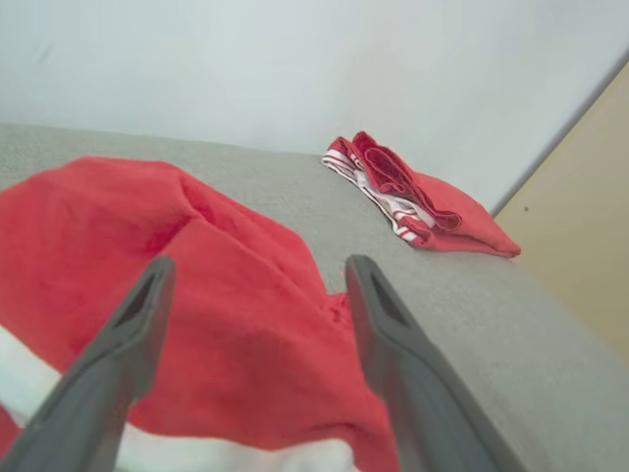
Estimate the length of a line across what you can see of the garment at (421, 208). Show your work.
True size: about 22.9 cm
Opposite edges: (327, 151), (497, 254)
Apparent size = sqrt((497 - 327)^2 + (254 - 151)^2) = 199 px
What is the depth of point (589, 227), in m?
0.931
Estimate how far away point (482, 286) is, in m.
0.405
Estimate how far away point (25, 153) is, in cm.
26.9
